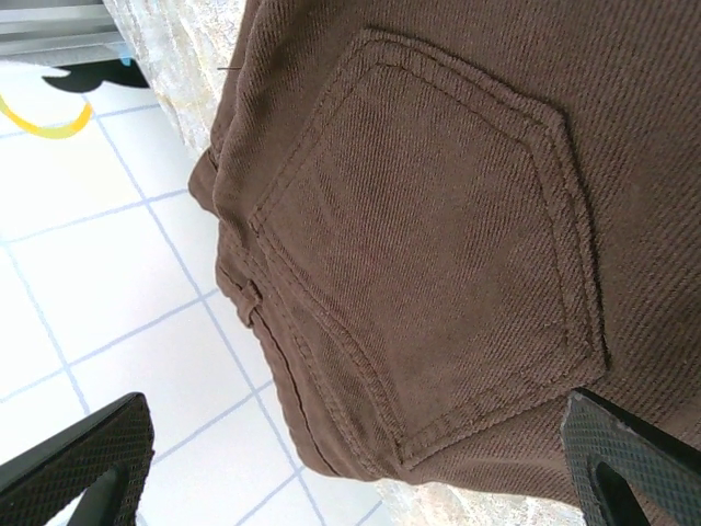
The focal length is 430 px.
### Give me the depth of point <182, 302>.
roughly 0.327 meters

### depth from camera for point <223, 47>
roughly 0.203 meters

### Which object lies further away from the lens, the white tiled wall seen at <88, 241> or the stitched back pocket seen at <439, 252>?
the white tiled wall

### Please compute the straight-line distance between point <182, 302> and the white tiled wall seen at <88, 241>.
roughly 0.078 meters

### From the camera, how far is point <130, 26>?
roughly 0.275 meters

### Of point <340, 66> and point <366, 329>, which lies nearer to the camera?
point <340, 66>

